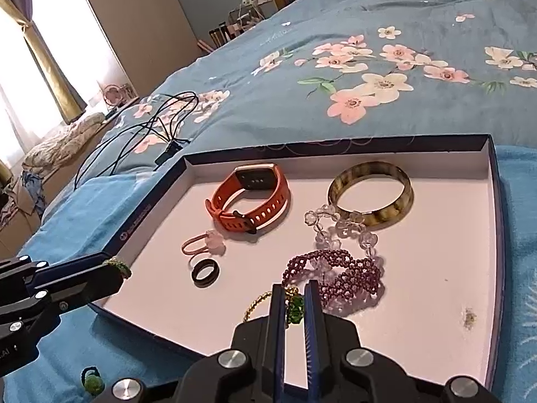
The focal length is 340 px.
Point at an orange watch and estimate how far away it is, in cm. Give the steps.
Pixel: (266, 176)
Opposite edges: (222, 227), (279, 168)
Span in pixels = √((279 - 222)² + (227 - 168)²) = 82 px
Physical span ≈ 6.6 cm
Distance from the camera = focal length · physical span / span in pixels = 340 · 6.6 / 82 = 27.4 cm
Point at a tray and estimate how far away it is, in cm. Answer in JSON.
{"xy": [444, 253], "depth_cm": 18.7}
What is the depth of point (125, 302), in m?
0.253
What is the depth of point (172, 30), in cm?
244.2
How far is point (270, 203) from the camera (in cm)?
25.6
